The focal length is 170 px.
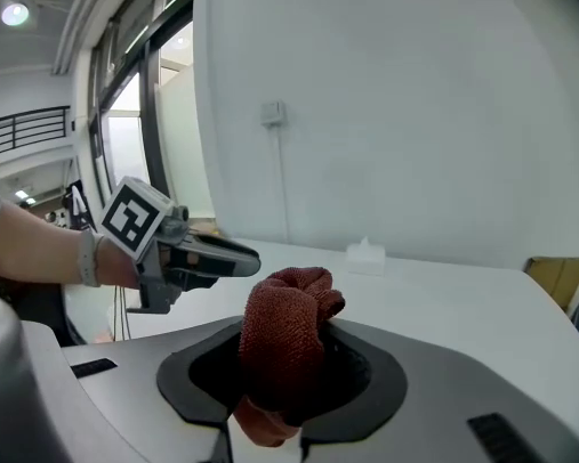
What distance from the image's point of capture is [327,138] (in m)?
0.536

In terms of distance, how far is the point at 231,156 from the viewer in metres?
0.683

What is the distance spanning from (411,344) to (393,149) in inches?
23.03

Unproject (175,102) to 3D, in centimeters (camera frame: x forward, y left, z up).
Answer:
(100.4, 88.2, 102.2)

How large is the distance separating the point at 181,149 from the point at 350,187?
1.267 metres

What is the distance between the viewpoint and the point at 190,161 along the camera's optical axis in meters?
1.112

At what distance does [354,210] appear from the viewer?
58.8cm

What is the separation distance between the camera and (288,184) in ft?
2.111

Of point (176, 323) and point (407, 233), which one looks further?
point (407, 233)

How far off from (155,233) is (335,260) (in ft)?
1.576

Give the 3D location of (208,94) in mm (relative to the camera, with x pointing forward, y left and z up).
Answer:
(595, 350, 608)

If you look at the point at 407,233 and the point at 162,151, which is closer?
the point at 407,233

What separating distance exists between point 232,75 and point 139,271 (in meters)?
0.799

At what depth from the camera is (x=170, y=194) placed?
127.5 centimetres

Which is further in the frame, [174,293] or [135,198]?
[174,293]

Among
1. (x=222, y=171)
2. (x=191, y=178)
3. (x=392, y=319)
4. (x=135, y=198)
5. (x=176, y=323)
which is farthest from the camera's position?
(x=191, y=178)

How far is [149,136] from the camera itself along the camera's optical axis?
1090 millimetres

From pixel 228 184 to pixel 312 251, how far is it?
46.8 cm

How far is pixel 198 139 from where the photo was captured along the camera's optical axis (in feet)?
3.390

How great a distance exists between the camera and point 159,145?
1.153 metres

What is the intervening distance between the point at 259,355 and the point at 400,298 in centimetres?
38.6

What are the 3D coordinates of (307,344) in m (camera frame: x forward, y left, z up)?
(0.068, -0.008, -0.050)

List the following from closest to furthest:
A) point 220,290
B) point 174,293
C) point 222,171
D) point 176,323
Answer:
point 174,293, point 176,323, point 220,290, point 222,171
